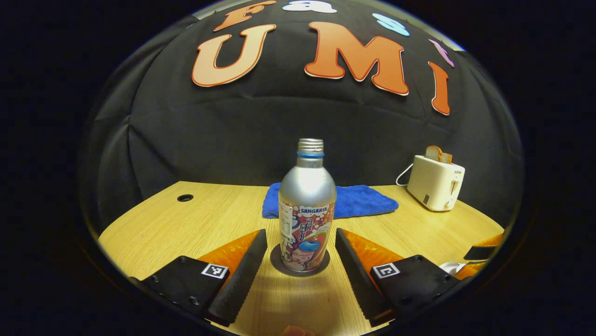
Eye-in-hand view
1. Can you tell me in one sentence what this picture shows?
A silver bottle with a colourful label stands on a wooden table between two gripper fingers, with a blue cloth, a white toaster and a dark backdrop with large letters behind it.
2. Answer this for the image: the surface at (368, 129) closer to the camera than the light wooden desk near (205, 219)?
No.
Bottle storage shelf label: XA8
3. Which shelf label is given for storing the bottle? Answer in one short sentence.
The bottle's shelf label is XA8.
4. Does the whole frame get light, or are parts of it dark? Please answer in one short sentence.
The middle is well lit, but the corners are black around the round fisheye view.
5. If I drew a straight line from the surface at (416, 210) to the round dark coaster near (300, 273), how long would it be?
0.392 m.
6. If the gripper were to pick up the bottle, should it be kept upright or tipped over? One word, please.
Upright
